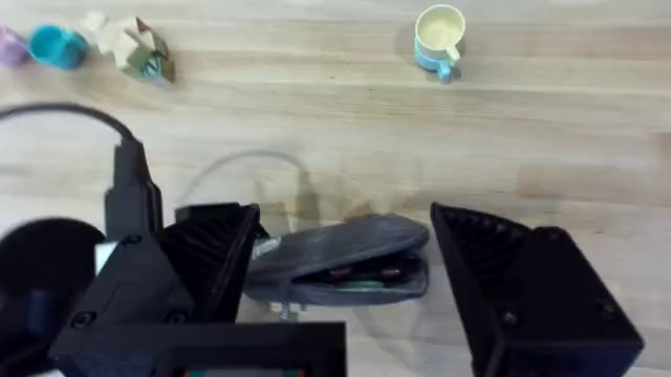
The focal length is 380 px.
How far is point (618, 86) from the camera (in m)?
0.478
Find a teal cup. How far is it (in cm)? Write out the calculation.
Location: (57, 46)
Endpoints: (51, 65), (63, 29)
Apparent size = √((63 - 51)² + (65 - 29)²) = 38 px
Actual size ≈ 5.3 cm
Depth = focal length × actual size / apparent size = 380 × 5.3 / 38 = 53.0 cm
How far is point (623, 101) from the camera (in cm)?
47.4
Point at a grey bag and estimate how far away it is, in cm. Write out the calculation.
Location: (350, 263)
Endpoints: (336, 225), (336, 305)
Apparent size = 305 - 225 = 80 px
Actual size ≈ 9.4 cm
Depth = focal length × actual size / apparent size = 380 × 9.4 / 80 = 44.6 cm
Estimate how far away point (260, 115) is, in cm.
52.3
